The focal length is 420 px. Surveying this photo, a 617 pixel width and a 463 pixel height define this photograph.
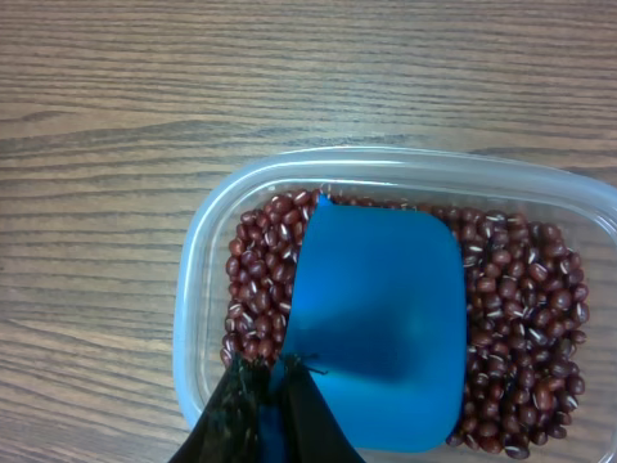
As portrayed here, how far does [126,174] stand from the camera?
0.709 ft

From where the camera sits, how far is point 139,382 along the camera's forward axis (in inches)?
8.50

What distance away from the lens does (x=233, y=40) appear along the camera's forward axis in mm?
212

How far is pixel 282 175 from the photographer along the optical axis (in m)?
0.139

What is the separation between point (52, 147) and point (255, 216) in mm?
143

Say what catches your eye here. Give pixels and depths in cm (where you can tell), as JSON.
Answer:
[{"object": "scoop", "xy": [377, 320]}, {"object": "beans", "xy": [519, 309], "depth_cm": 16.1}]

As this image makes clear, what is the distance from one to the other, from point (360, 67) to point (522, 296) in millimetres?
128

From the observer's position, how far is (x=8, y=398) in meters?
0.221

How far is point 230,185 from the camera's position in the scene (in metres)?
0.139

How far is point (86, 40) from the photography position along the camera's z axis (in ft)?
0.714

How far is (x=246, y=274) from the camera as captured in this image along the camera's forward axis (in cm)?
15.7

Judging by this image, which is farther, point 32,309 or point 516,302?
point 32,309

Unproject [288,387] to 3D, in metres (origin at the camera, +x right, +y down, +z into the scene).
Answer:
(-0.004, 0.028, 0.075)

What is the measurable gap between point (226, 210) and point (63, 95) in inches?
5.82

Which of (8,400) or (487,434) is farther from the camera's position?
(8,400)

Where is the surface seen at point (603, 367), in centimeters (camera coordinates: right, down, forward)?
(13.5, 6.2, 20.1)

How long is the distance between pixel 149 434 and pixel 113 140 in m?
0.158
